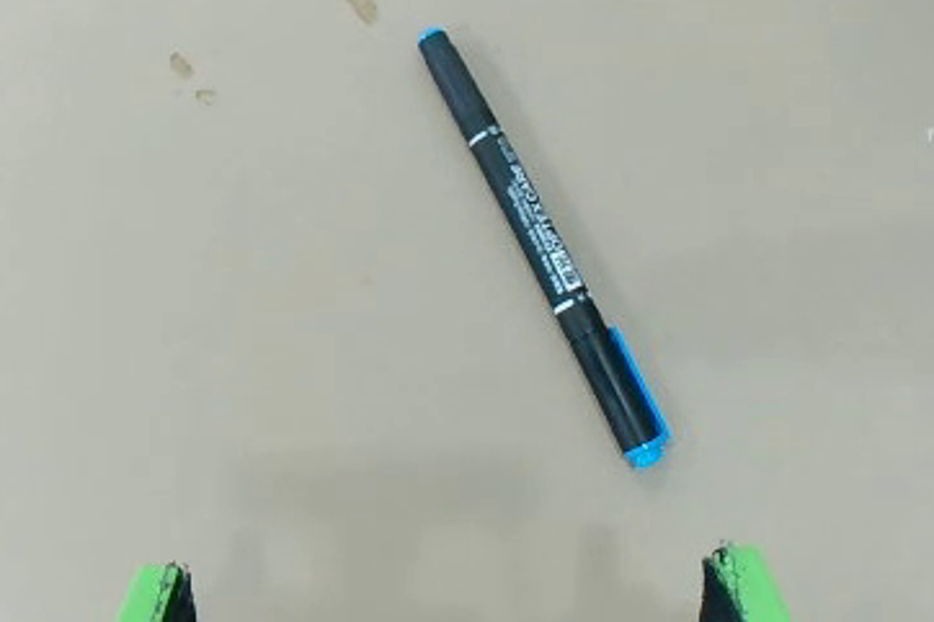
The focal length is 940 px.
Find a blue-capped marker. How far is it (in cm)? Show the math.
Position in the image: (599, 344)
Endpoints: (436, 28), (656, 461)
Span in the image = √((656 - 436)² + (461 - 28)²) = 486 px
Actual span ≈ 13.1 cm
Distance from the camera = focal length × actual span / span in the image = 940 × 13.1 / 486 = 25.3 cm
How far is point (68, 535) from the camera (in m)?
0.26
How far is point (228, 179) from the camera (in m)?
0.27
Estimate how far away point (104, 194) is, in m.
0.27
